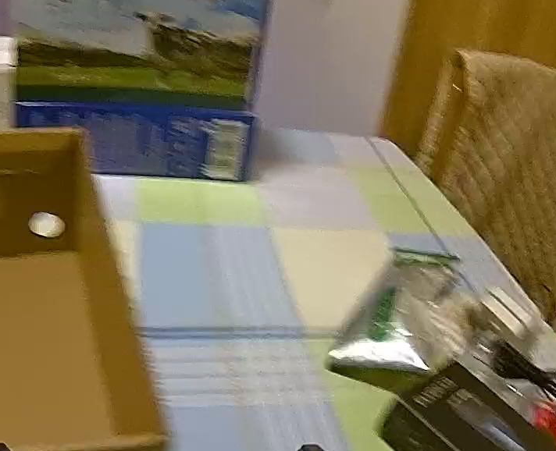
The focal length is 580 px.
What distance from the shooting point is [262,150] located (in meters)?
0.830

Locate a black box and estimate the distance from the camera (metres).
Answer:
[461, 435], 0.381 metres

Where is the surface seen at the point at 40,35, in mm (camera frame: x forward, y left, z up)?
(575, 247, 215)

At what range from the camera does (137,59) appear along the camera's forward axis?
619mm

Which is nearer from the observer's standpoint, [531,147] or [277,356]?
[277,356]

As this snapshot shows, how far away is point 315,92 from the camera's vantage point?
4.160ft

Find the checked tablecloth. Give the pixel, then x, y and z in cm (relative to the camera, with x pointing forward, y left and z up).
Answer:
(233,287), at (54.6, 4.1, -5.8)

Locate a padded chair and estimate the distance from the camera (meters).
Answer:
(524,162), 0.989 meters

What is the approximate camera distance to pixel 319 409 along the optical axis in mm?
439

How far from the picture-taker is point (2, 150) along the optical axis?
1.480 feet

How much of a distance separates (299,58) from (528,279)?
717 mm

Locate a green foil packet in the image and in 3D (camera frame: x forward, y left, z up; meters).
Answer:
[393, 317], at (0.501, -0.103, -0.077)

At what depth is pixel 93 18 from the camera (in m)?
0.581

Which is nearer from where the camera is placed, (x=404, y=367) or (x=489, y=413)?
(x=489, y=413)

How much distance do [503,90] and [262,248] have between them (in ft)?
1.861

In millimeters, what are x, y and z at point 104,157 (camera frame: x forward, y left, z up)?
(668, 203, 84)

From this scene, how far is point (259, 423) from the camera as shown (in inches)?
16.20

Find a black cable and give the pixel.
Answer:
[540, 374]

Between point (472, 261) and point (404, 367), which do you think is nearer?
point (404, 367)

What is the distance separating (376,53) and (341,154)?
229mm

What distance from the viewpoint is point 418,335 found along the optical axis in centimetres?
49.6

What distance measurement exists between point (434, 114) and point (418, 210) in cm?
26.0
